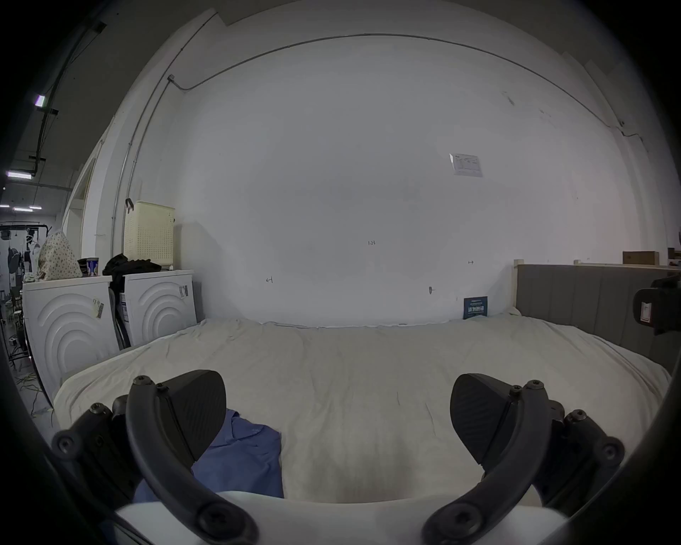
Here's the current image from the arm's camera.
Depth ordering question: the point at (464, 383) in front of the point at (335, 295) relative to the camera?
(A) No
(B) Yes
B
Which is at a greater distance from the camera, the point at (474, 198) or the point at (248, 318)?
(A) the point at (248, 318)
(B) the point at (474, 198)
A
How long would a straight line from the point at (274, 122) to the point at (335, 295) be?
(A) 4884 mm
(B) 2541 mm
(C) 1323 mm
C
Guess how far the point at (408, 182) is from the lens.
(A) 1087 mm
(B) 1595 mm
A
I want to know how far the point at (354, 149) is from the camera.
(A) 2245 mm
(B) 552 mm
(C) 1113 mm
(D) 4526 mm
C
